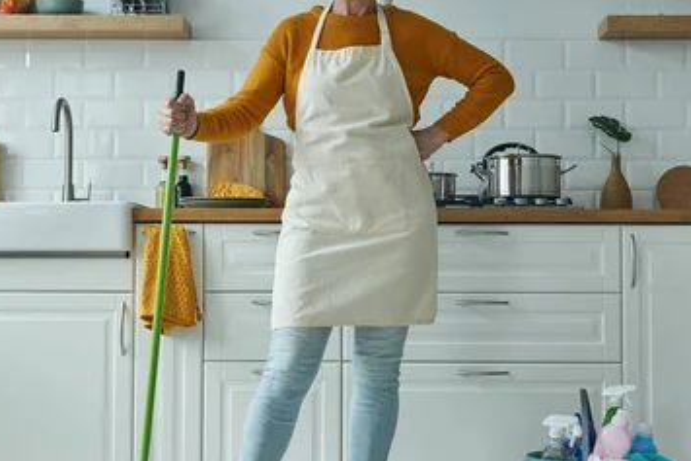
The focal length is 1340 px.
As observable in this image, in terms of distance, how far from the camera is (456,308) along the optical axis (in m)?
3.66

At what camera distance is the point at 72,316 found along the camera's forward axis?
12.1 feet

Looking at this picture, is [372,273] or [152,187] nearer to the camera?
[372,273]

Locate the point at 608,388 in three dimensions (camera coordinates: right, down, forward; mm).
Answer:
(661, 397, 3362)

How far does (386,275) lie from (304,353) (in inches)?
10.4

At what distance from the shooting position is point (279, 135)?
4.32 m

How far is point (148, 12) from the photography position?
4.23 metres

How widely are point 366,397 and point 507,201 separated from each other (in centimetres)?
97

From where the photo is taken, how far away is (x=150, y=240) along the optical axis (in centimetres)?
362

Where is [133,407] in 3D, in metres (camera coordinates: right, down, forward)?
(-0.58, 0.49, 3.66)

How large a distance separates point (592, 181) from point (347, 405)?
1194mm

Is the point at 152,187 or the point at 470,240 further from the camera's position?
the point at 152,187

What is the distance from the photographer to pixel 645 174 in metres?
4.30

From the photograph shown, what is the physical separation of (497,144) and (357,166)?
49.3 inches

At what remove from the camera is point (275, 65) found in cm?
321

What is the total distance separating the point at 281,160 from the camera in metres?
4.24

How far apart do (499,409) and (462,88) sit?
114 cm

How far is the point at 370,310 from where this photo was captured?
3135 mm

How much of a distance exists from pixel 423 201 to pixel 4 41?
184cm

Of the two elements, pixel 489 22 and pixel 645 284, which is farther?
pixel 489 22

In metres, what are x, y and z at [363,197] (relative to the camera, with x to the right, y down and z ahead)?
(0.04, -0.08, 3.14)
